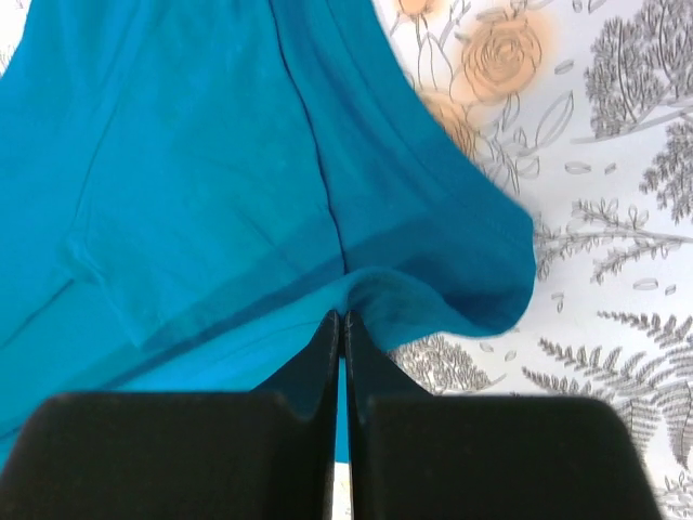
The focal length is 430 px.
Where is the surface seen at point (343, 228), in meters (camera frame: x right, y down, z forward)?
(-0.001, -0.017, 0.198)

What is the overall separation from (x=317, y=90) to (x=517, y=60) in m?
0.08

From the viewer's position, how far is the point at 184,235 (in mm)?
227

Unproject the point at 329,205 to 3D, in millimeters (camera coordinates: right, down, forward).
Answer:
(-8, -27, 196)

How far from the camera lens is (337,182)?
0.19 metres

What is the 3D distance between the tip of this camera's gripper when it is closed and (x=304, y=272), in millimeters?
69

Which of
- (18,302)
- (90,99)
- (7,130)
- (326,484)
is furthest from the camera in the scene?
(18,302)

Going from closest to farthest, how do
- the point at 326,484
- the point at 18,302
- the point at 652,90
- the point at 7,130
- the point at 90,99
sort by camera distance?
the point at 326,484 < the point at 652,90 < the point at 90,99 < the point at 7,130 < the point at 18,302

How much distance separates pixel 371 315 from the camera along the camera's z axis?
180 millimetres

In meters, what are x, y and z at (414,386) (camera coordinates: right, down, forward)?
(0.013, 0.024, 0.084)

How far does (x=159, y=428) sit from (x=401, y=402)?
1.9 cm

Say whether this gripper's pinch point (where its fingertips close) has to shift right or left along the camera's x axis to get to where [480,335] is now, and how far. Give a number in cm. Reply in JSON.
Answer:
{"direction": "right", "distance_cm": 6.1}

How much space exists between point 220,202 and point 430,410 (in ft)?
0.65

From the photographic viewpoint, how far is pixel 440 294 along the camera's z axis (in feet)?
0.63

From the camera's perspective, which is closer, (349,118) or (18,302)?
(349,118)

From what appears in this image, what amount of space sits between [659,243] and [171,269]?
236 millimetres

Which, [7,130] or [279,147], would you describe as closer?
[279,147]

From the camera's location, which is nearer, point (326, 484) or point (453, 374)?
point (326, 484)

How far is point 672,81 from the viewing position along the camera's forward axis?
14.2 cm

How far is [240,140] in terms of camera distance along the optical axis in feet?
0.64

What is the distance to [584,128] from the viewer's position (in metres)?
0.15

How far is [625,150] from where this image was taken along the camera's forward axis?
155 mm

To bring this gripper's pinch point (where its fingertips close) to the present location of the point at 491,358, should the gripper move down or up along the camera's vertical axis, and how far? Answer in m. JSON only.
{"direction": "down", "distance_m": 0.028}

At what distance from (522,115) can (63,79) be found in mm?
218

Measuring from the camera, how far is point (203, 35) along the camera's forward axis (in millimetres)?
181

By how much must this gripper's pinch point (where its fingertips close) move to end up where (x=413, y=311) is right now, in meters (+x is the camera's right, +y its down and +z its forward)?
(0.030, 0.001, 0.038)

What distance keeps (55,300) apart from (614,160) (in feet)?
1.07
